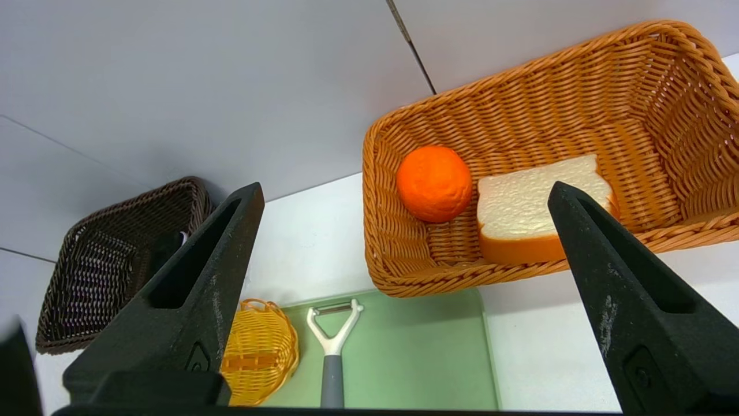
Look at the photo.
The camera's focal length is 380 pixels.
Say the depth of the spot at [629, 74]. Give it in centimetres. Approximately 33.5 centimetres.
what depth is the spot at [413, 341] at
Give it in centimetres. Approximately 38.4 centimetres.
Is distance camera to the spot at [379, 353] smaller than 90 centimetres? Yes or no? Yes.
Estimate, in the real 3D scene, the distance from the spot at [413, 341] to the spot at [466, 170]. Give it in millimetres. Approximately 181 millimetres.
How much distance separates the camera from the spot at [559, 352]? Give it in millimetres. Approximately 328 millimetres.
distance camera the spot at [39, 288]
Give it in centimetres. Approximately 72.8 centimetres.
